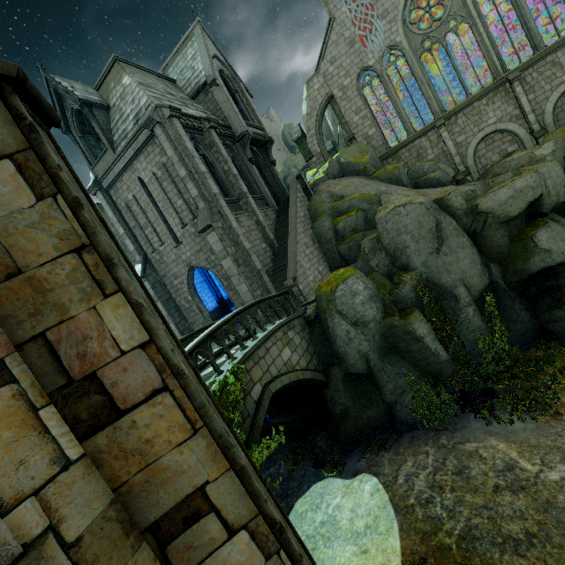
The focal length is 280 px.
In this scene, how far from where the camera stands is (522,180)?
11086 millimetres

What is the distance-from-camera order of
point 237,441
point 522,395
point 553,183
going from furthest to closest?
point 553,183 > point 522,395 > point 237,441

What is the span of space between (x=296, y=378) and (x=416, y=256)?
726 centimetres

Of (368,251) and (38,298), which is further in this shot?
(368,251)

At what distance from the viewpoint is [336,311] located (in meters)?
11.5

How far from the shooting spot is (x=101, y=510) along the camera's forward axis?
7.13ft

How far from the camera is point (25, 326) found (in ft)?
7.14

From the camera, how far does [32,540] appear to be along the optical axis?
1.85m

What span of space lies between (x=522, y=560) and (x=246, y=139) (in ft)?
76.4

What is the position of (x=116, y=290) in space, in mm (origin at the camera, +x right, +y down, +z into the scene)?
(-1381, 70, 2357)

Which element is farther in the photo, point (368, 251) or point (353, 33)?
point (353, 33)

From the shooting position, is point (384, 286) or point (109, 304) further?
point (384, 286)

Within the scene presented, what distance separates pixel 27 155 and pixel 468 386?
14354 millimetres

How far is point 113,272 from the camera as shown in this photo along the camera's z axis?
7.59 ft

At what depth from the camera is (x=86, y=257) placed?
231 cm

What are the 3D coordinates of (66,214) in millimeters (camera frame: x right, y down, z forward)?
(-1750, -548, 2291)

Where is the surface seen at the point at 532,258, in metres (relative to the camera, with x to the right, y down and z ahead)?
(9.63, -0.93, 10.88)

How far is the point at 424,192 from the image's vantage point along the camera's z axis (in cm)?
1898

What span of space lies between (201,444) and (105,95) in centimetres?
2368

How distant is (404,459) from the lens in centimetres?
1059

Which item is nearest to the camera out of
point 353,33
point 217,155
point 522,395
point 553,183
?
point 522,395

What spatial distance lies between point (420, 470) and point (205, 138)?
20.1m

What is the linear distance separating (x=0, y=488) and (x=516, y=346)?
15.4m
